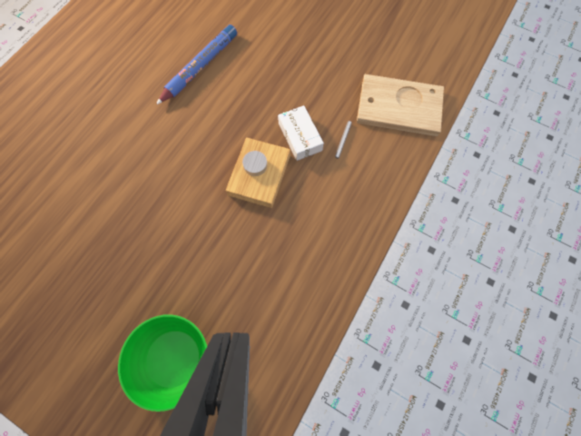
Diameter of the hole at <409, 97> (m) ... 0.034
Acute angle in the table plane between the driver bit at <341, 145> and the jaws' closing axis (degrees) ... 69
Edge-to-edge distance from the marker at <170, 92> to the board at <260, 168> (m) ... 0.114
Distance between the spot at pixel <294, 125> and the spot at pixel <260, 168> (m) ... 0.070
